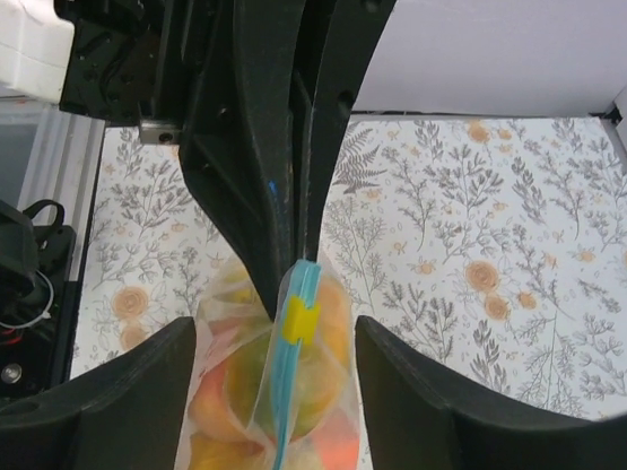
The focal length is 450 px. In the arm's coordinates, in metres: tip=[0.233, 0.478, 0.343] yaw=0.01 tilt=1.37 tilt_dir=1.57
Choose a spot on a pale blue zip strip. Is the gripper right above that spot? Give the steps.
Pale blue zip strip: at (306, 272)
Spot straight below the gripper: (263, 447)
Offset right in the picture ~ 0.011 m
Offset up in the picture ~ 0.019 m
Picture right, in the arm's axes = (cos(yaw), sin(yaw)) = (cos(0.01), sin(0.01)) = (1.000, 0.010)
Picture up, in the arm's axes = (-sin(yaw), cos(yaw)) = (-0.010, 1.000)
Move = offset right * picture right + offset up * picture up = 0.011 * (1.000, 0.010) + 0.019 * (-0.010, 1.000) = (0.011, 0.019) m
Target = tip + move = (0.233, 0.478) + (0.011, 0.019) = (0.244, 0.497) m
Distance to move = sqrt(0.011**2 + 0.019**2) = 0.022 m
Lined up (within 0.02 m)? 0.022 >= 0.02, so no
